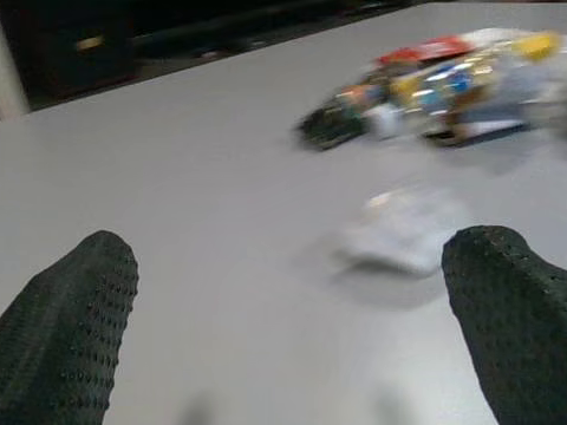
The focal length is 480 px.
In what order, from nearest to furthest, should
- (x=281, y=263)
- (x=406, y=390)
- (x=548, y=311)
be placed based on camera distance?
(x=548, y=311)
(x=406, y=390)
(x=281, y=263)

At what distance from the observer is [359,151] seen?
1.428 ft

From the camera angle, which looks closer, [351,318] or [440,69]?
[351,318]

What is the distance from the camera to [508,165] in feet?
1.284

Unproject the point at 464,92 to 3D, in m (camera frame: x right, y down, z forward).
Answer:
(0.152, -0.100, 0.415)

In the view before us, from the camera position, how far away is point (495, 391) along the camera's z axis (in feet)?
0.280

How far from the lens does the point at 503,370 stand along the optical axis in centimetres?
8.2

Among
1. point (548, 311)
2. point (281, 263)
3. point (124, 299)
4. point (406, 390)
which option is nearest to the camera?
point (548, 311)

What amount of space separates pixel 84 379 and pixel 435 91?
42.3 cm

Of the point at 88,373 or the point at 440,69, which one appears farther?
the point at 440,69

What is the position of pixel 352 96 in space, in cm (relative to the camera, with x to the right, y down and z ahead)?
(6.4, -10.8, 45.4)

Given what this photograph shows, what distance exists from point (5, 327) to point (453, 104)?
1.342ft

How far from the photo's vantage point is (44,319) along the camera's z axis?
65mm

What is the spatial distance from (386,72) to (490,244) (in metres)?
0.449

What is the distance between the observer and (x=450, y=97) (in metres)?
0.421

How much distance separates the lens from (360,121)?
0.456 meters

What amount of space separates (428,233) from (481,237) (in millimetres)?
202

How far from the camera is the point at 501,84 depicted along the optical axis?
39.5cm

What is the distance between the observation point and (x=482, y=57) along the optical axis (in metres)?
0.482

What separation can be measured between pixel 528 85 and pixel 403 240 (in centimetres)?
22.2

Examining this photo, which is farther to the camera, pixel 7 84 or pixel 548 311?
pixel 7 84

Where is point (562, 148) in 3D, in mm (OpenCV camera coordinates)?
(230, -53, 413)
